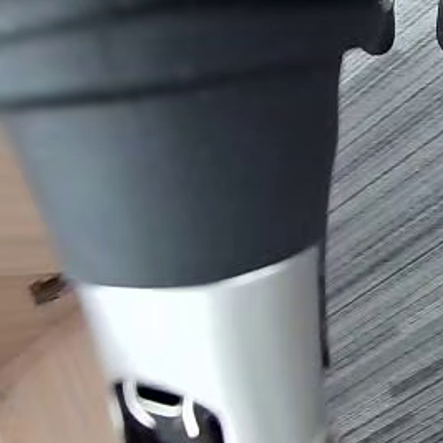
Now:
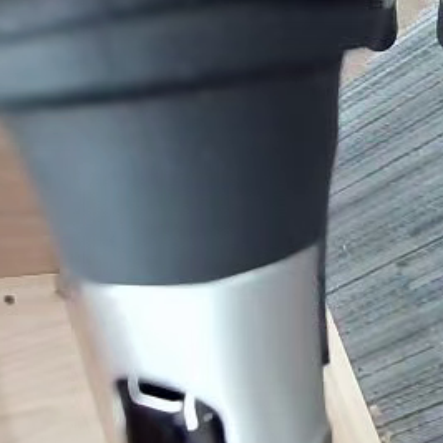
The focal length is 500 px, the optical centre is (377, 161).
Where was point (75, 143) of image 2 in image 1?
on the gripper
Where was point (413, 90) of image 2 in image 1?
hidden
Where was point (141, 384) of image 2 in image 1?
on the gripper
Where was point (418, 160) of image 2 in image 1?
hidden
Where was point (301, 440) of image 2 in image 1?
on the gripper
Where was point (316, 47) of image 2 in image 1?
on the gripper
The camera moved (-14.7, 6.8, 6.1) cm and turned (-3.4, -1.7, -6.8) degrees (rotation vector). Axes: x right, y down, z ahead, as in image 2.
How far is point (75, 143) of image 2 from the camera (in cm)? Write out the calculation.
In image 1: it moves with the camera, so can't triangulate
Depth by eye ≈ 5.3 cm
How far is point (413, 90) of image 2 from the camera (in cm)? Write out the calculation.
In image 1: hidden, so can't triangulate
Depth by eye ≈ 67.0 cm
